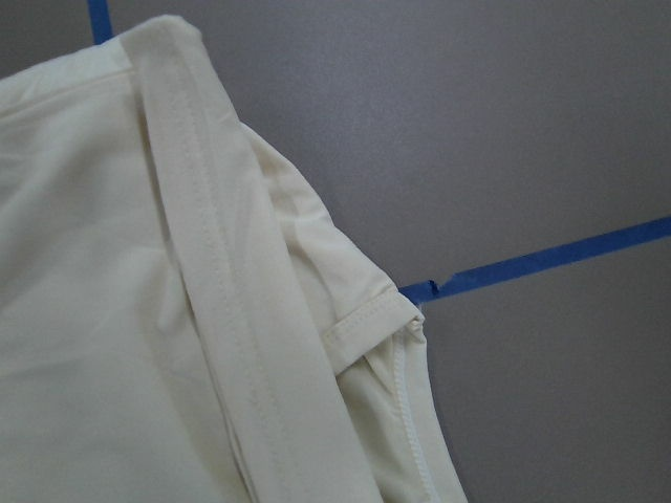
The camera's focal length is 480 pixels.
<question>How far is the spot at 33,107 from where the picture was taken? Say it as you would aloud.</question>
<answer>Twenty-three centimetres.</answer>
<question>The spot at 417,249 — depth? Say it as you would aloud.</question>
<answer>Twenty-five centimetres.</answer>
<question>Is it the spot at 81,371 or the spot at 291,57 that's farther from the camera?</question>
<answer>The spot at 291,57.</answer>
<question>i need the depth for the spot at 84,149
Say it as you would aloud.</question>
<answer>Twenty-three centimetres.</answer>
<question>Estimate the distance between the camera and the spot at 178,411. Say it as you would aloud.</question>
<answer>Twenty-one centimetres.</answer>
